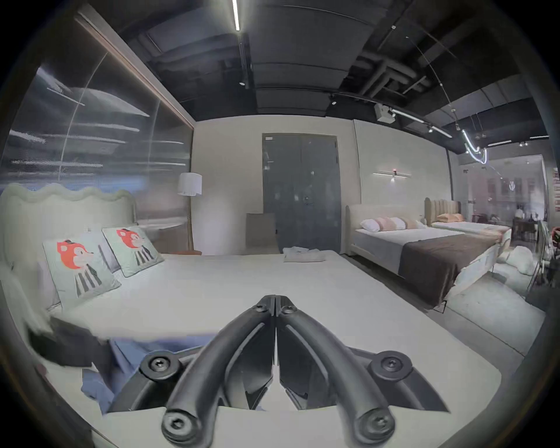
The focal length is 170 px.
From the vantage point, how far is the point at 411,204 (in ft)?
9.925

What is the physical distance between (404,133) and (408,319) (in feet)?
14.523

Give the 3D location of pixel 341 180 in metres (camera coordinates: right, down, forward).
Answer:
(1.172, -0.846, 2.946)

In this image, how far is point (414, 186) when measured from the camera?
9.825 feet

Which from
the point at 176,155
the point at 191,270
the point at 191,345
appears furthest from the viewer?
the point at 176,155

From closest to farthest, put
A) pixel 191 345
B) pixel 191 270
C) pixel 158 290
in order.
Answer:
pixel 191 345 < pixel 158 290 < pixel 191 270

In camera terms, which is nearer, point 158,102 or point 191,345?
point 191,345

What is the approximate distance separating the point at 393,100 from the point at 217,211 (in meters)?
4.932

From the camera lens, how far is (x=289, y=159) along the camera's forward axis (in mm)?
2866

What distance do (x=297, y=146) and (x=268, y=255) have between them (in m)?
2.326

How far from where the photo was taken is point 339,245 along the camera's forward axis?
10.079 ft

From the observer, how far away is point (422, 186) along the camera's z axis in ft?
9.858

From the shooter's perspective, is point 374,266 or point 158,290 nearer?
point 158,290

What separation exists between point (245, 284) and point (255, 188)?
2294 millimetres

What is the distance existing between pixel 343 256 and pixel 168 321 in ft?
9.927

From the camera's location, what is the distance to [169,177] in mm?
2084

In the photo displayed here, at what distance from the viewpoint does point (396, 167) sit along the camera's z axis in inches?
115.96

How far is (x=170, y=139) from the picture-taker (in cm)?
198.1

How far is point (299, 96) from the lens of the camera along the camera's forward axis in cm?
223.4

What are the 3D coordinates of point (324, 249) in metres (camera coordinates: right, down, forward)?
(0.840, 0.463, 3.066)

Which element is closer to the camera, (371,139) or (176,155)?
(176,155)

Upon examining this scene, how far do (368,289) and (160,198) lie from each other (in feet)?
8.106

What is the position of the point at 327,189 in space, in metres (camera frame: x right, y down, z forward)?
(0.872, -0.657, 2.952)
